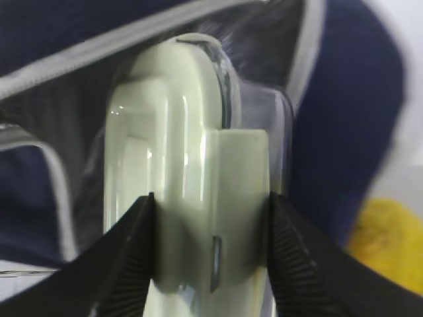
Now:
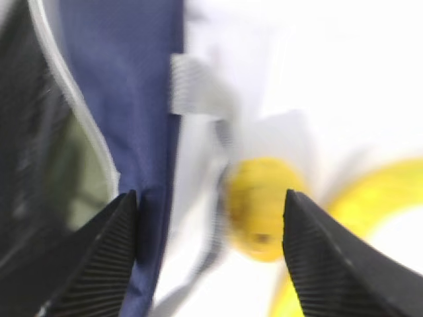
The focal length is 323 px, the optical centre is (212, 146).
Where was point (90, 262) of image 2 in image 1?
on the gripper
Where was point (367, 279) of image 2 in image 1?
on the gripper
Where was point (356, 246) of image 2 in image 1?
on the gripper
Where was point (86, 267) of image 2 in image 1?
on the gripper
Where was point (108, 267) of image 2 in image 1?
on the gripper
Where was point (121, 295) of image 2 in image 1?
on the gripper
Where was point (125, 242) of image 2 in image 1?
on the gripper
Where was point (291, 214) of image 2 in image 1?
on the gripper
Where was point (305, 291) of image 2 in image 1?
on the gripper
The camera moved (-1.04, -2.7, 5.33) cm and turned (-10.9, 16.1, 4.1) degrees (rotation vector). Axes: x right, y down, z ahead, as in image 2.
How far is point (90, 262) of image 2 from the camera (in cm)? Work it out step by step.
Match in image 1: it moves with the camera, so can't triangulate
Depth by eye ~ 7.7 cm
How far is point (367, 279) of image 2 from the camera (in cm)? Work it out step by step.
Match in image 1: it moves with the camera, so can't triangulate
Depth by eye ~ 6.8 cm
